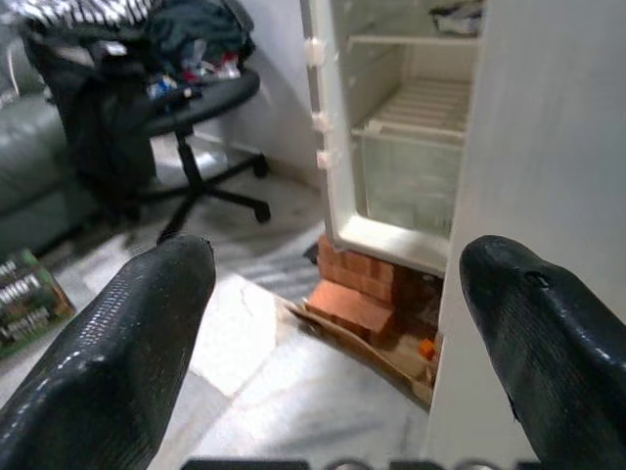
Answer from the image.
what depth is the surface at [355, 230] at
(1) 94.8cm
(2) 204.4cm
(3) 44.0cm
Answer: (1) 94.8cm
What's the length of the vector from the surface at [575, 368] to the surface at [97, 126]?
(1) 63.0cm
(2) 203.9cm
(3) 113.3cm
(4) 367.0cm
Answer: (3) 113.3cm
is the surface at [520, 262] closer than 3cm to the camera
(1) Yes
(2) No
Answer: (2) No
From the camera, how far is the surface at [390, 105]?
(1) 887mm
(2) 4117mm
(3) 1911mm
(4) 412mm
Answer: (1) 887mm
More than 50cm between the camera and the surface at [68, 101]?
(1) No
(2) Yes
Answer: (2) Yes
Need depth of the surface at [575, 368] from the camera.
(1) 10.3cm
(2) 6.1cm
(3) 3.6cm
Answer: (2) 6.1cm
